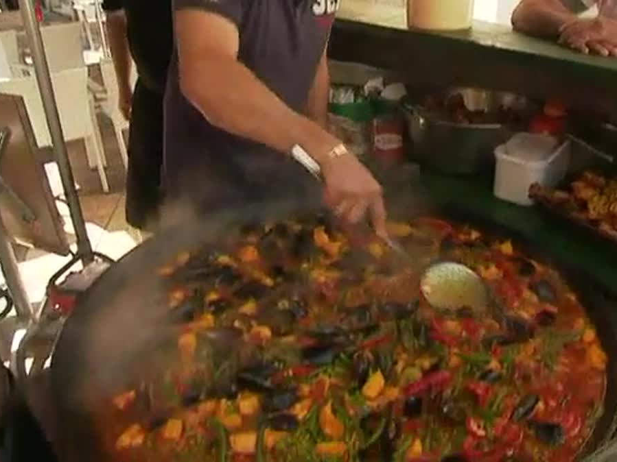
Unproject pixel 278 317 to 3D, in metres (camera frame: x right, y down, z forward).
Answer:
(-0.05, 0.15, 1.29)

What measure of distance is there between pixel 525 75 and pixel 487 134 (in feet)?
0.57

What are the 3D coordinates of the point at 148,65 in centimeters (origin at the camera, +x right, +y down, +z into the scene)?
(-45, -46, 206)

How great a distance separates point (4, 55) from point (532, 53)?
4.56m

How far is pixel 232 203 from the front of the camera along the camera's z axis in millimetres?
1626

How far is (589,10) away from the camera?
198 centimetres

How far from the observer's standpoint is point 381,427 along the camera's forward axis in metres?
1.04

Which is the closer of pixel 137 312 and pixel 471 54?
pixel 137 312

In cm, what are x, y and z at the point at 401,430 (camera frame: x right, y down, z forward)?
(13, 29, 104)

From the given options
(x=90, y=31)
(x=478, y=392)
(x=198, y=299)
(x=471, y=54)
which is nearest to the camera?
(x=478, y=392)

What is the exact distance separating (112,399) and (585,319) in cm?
79

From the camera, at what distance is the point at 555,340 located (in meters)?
1.22

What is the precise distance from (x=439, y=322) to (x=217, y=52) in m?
0.59

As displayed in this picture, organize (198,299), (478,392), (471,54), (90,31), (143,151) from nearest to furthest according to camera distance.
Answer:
1. (478,392)
2. (198,299)
3. (471,54)
4. (143,151)
5. (90,31)

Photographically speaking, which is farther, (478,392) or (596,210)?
(596,210)

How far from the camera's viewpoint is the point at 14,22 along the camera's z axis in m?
5.45

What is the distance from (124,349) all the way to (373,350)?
406 mm

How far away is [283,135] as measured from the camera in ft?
3.81

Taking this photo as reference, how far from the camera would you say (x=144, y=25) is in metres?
2.03

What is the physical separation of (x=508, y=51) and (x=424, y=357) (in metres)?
0.76

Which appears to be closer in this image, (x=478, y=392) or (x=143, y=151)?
(x=478, y=392)

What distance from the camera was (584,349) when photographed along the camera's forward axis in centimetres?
118

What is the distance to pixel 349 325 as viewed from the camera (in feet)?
4.12
